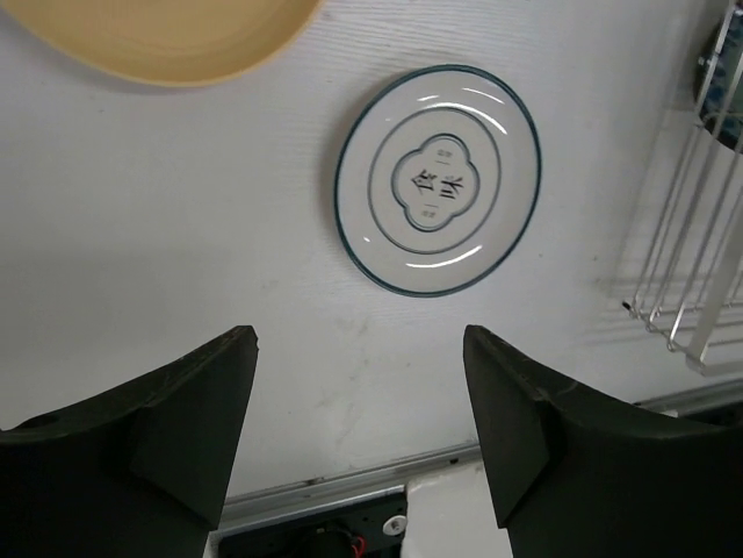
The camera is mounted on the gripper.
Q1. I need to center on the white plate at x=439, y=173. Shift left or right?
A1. Right

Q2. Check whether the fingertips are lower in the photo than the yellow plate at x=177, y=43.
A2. Yes

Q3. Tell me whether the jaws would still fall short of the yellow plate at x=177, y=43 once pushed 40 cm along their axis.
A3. No

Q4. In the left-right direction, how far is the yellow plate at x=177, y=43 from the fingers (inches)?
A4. Left: 4.3 in

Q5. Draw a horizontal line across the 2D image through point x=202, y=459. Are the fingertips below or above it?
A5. Above

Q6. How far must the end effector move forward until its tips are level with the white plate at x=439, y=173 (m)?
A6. About 0.214 m

